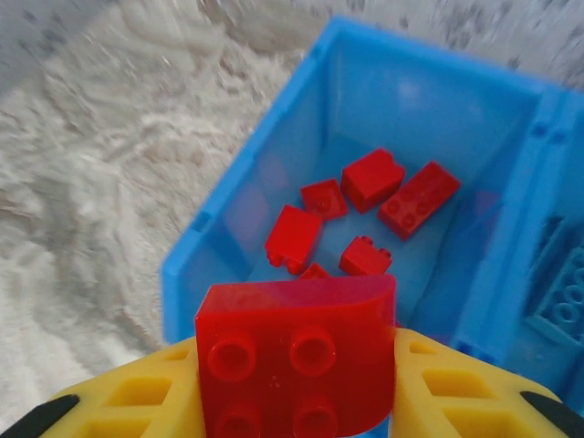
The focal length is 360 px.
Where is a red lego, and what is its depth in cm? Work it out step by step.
Pixel: (297, 355)
Endpoints: (199, 363), (392, 354)
Size in pixels = sqrt((392 - 199)**2 + (363 - 354)**2) = 193 px
Actual size ~ 4.1 cm
Depth = focal length * actual size / size in pixels = 360 * 4.1 / 193 = 7.6 cm
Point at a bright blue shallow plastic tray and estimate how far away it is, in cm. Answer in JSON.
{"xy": [479, 271], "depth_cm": 17.1}
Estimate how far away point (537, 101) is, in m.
0.209
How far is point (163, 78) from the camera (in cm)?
38.3
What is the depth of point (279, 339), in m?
0.074
